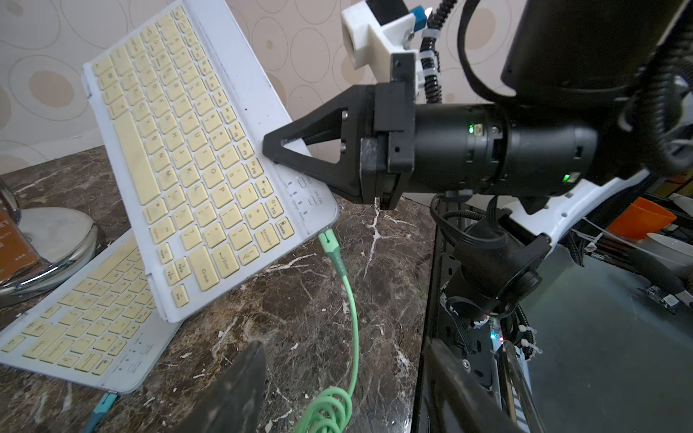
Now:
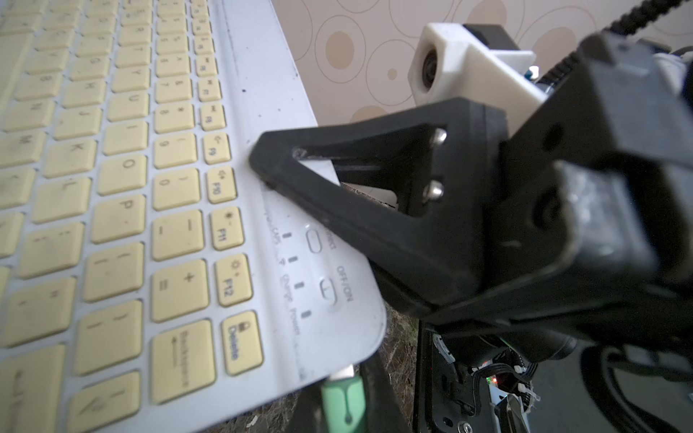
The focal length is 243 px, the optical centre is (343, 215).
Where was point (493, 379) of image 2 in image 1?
[495, 332]
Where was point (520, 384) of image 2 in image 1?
[523, 340]
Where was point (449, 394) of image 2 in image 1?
[452, 340]
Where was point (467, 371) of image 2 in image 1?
[469, 324]
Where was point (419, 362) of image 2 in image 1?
[427, 317]
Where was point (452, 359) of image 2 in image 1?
[455, 315]
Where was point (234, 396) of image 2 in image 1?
[284, 242]
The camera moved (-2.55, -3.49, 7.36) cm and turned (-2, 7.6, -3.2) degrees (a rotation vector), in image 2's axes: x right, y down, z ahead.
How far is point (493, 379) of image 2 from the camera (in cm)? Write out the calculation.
In image 1: (495, 332)
Lens distortion: small, but non-square pixels can throw off triangulation
Depth by eye ≈ 29.3 cm
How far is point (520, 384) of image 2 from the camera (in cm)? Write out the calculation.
In image 1: (523, 340)
Lens distortion: small, but non-square pixels can throw off triangulation
Depth by eye ≈ 30.3 cm
